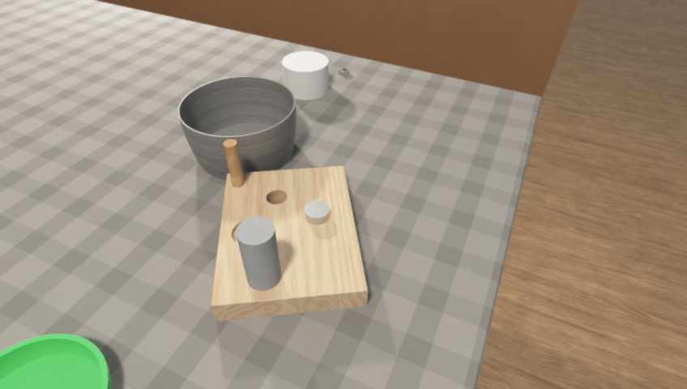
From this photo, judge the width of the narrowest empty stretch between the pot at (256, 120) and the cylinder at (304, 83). 61 mm.
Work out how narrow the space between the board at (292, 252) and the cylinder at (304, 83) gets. 157 mm.
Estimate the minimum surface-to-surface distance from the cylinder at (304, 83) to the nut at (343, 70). 28 mm.
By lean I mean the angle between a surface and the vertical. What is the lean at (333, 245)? 90°.
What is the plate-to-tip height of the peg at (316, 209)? 8 mm.
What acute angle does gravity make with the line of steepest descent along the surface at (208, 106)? 5°.
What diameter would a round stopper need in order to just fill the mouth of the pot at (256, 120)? 108 mm.
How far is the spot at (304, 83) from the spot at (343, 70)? 89 mm.
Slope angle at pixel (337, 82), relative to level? 0°.
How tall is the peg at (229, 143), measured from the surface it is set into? 44 mm.
